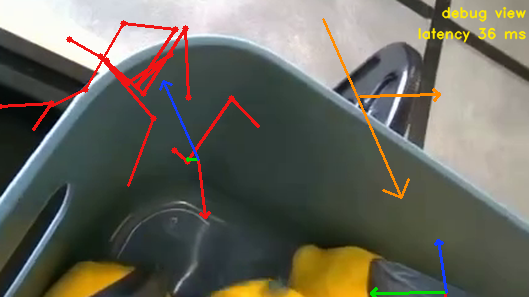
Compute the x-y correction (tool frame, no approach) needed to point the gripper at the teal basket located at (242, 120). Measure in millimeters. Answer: Left 9mm; up 38mm.
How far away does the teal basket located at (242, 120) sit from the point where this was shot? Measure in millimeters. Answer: 117mm.
